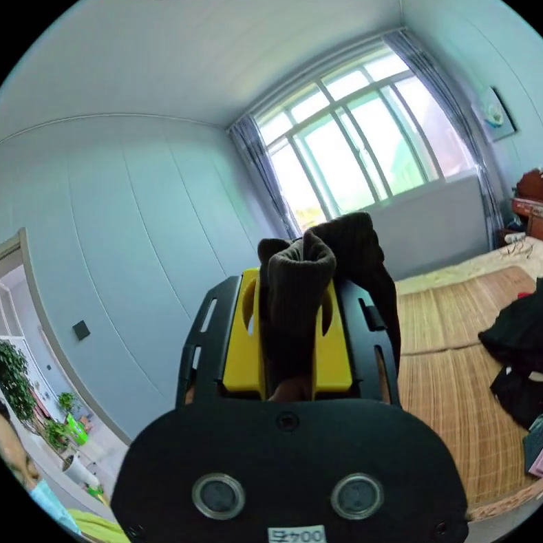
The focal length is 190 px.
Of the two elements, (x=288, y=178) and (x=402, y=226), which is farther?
(x=288, y=178)

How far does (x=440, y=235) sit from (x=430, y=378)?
2.173 metres

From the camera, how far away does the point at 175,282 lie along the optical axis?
2057mm

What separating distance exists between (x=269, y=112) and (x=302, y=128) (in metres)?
0.829

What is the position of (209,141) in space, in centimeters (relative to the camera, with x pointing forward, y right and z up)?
(297.6, -114.9, 230.3)

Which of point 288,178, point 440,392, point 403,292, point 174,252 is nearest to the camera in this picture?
point 440,392

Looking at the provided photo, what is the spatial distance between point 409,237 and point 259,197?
8.639ft

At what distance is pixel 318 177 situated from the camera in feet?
9.633

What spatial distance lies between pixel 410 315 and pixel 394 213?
1705 millimetres

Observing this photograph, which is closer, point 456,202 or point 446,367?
point 446,367

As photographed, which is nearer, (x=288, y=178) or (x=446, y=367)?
(x=446, y=367)

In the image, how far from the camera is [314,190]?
3015 mm

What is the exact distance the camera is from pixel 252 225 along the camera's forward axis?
10.499 ft

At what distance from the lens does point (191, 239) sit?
2.366 m

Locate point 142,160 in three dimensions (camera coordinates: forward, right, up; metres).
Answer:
(2.046, -1.727, 1.453)

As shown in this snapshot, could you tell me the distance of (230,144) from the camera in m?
3.360

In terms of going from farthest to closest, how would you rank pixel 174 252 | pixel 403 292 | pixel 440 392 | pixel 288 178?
pixel 288 178
pixel 174 252
pixel 403 292
pixel 440 392

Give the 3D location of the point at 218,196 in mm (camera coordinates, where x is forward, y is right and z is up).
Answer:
(2858, -832, 1152)

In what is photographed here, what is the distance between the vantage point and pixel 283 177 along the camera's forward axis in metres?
3.344

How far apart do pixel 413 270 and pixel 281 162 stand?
2.863 m

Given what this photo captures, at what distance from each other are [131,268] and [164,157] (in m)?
1.661

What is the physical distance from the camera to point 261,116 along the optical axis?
3.025m

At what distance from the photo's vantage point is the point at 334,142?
254.7cm
